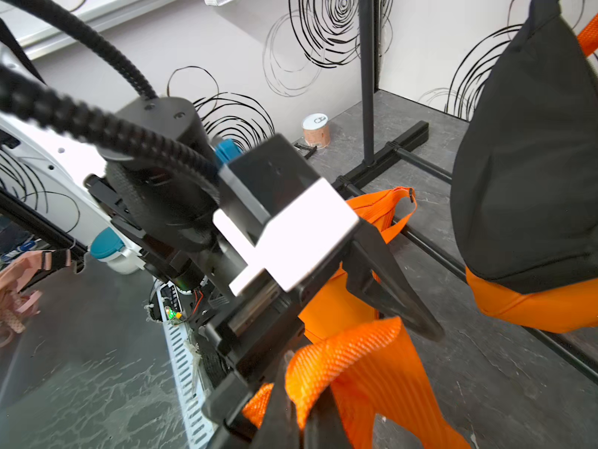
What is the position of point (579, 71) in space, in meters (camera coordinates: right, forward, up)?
(0.261, 0.230, 0.133)

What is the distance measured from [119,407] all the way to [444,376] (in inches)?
19.98

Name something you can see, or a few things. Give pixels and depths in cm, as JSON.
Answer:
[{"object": "orange strap", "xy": [338, 357], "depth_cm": 7.7}]

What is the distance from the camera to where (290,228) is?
8.7 cm

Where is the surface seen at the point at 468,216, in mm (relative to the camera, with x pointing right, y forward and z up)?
(197, 288, 9)

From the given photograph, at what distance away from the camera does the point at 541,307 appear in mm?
221

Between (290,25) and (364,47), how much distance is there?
351mm

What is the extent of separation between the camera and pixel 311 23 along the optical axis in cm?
68.6

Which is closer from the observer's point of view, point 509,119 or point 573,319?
point 573,319

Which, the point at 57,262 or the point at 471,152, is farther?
the point at 57,262

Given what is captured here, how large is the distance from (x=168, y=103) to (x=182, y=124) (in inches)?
1.09

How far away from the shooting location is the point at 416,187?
55.6 centimetres

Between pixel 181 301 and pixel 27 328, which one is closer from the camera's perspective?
pixel 181 301

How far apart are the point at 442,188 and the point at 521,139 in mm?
276

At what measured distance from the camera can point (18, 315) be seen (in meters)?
0.521

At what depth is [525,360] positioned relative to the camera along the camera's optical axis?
33.3 cm

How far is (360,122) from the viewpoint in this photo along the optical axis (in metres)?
0.754

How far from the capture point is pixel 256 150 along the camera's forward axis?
3.69 inches
